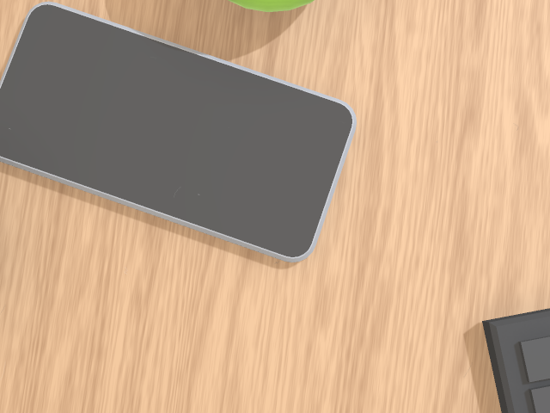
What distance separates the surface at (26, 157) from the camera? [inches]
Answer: In camera coordinates, the surface at (26, 157) has a depth of 12.2 inches.
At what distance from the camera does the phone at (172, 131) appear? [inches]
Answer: The camera is separated from the phone at (172, 131) by 12.3 inches.
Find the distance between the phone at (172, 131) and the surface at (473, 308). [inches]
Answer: Measured point to point, the phone at (172, 131) and the surface at (473, 308) are 5.8 inches apart.
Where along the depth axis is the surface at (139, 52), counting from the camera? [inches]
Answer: By my estimate, the surface at (139, 52) is 12.4 inches from the camera.
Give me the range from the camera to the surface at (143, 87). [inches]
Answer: The camera is separated from the surface at (143, 87) by 12.3 inches.
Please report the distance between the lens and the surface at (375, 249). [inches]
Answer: The surface at (375, 249) appears at a camera distance of 12.4 inches.
